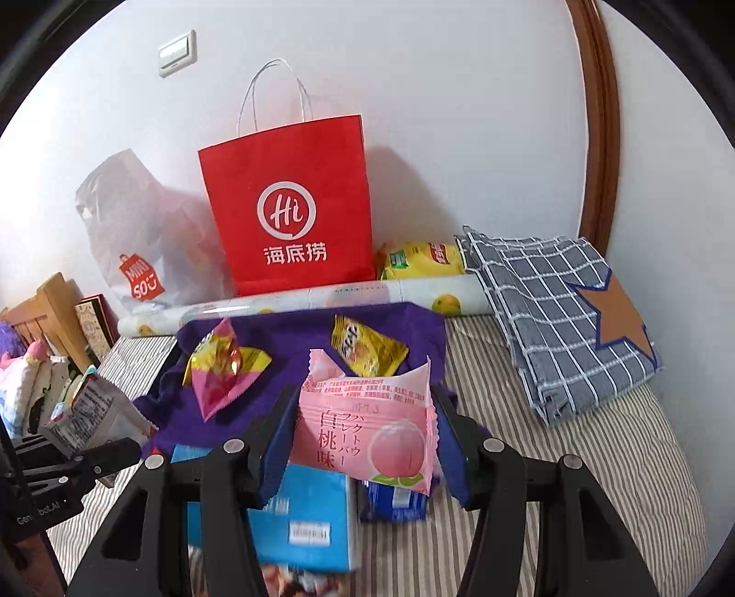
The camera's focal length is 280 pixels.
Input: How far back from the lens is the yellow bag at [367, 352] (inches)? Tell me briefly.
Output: I'd estimate 11.6 in.
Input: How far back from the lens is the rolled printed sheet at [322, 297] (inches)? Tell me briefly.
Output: I'd estimate 14.7 in.
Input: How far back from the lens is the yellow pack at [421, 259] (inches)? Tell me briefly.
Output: I'd estimate 17.2 in.
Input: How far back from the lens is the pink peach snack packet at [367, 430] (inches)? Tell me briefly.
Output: I'd estimate 3.7 in.
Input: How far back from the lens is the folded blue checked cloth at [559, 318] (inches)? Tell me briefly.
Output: I'd estimate 12.2 in.
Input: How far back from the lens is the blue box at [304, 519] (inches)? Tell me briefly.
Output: I'd estimate 5.7 in.
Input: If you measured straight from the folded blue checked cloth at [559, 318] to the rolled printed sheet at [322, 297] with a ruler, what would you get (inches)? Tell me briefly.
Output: Looks like 12.7 in.
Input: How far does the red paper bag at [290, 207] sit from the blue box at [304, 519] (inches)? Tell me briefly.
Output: Estimated: 13.8 in.
